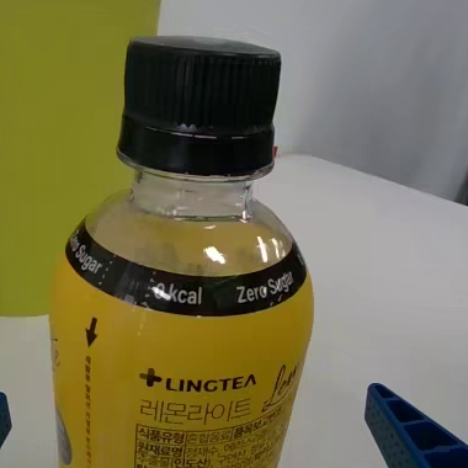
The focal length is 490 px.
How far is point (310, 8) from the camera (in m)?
0.676
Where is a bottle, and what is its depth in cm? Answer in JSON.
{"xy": [182, 399], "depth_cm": 9.2}
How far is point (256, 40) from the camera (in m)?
0.634
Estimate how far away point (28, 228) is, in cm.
31.4
